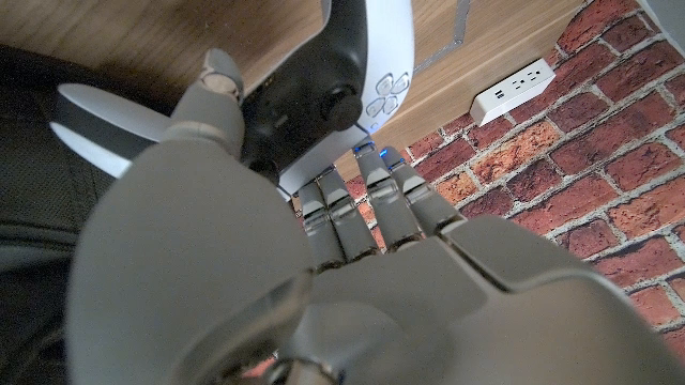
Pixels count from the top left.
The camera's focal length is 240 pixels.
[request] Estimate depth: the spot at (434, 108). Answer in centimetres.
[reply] 50.4 centimetres
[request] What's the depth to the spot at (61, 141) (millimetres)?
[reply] 141 millimetres
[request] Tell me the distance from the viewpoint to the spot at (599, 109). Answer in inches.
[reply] 19.4 inches
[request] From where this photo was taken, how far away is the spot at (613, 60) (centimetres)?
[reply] 49.3 centimetres
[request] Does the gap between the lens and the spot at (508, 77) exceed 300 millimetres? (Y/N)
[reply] Y
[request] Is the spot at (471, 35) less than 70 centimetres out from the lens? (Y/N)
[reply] Y
